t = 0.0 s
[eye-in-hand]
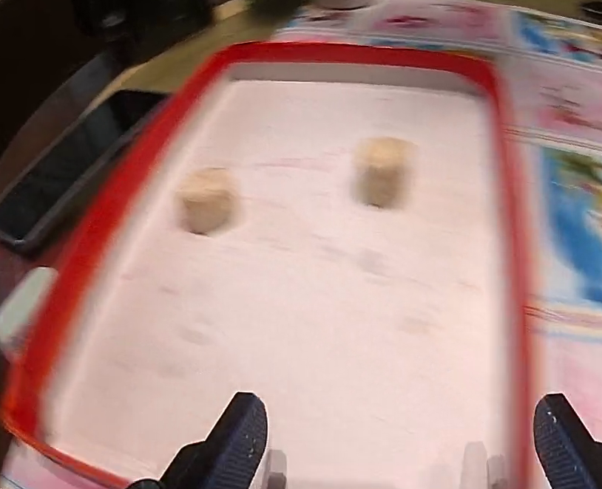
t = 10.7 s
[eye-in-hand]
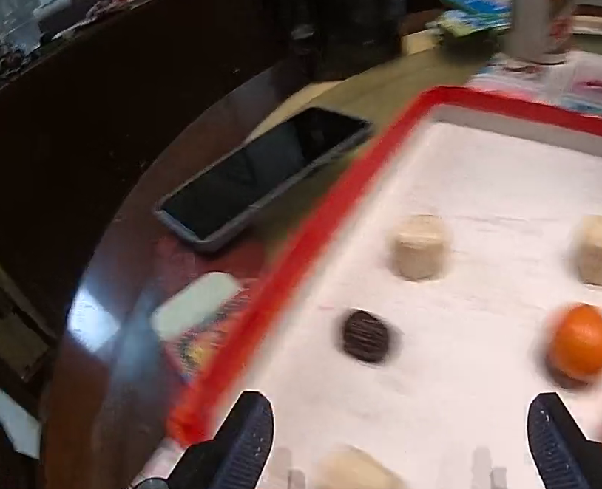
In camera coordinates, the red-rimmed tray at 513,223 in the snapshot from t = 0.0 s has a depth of 0.19 metres.
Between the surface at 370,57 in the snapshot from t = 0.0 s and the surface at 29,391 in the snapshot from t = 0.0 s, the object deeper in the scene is the surface at 370,57 in the snapshot from t = 0.0 s.
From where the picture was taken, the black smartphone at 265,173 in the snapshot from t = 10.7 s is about 0.32 metres away.
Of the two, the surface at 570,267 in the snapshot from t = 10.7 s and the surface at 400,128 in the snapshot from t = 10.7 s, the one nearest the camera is the surface at 570,267 in the snapshot from t = 10.7 s.
